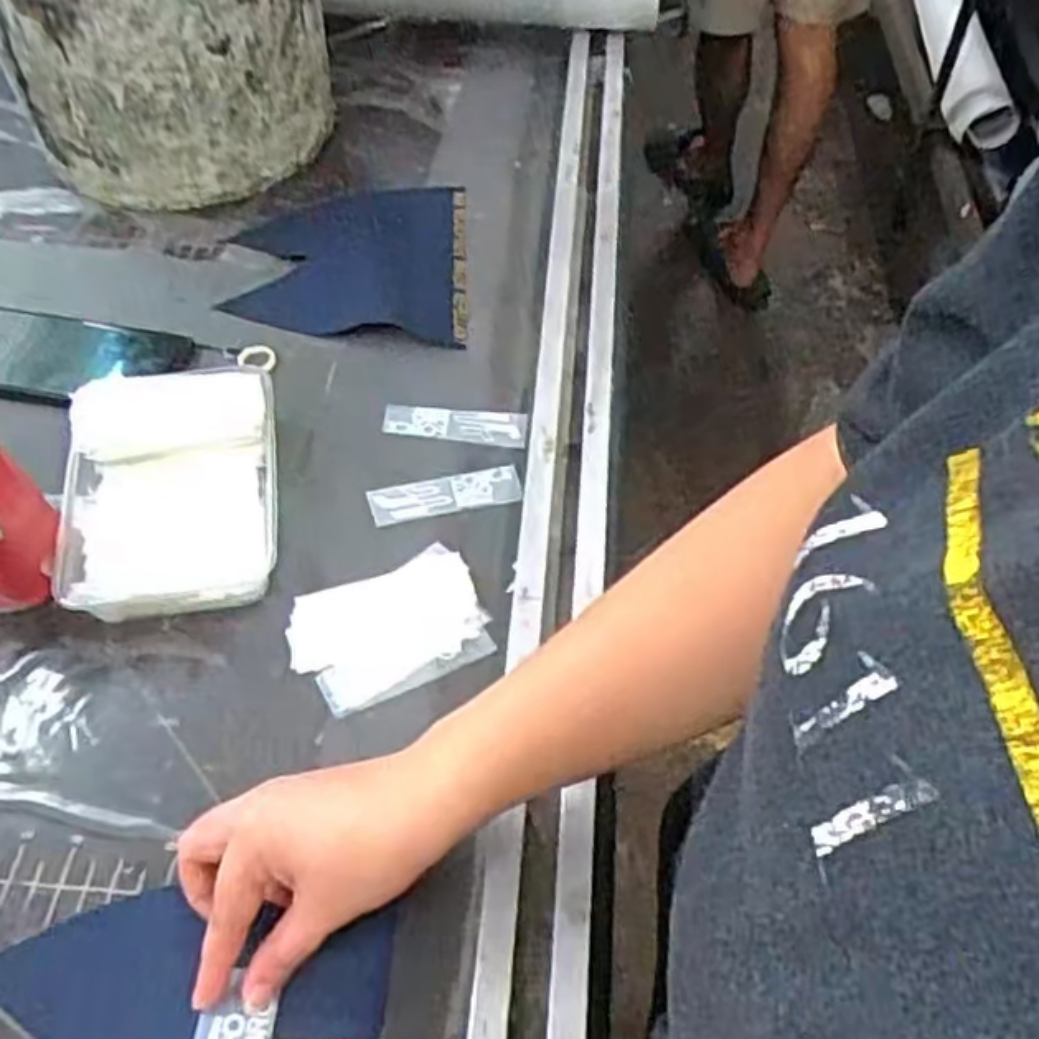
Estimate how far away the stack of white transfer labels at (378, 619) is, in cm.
54.9
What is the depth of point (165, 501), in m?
0.567
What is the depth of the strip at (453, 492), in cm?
60.9
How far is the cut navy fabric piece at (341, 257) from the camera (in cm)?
74.5
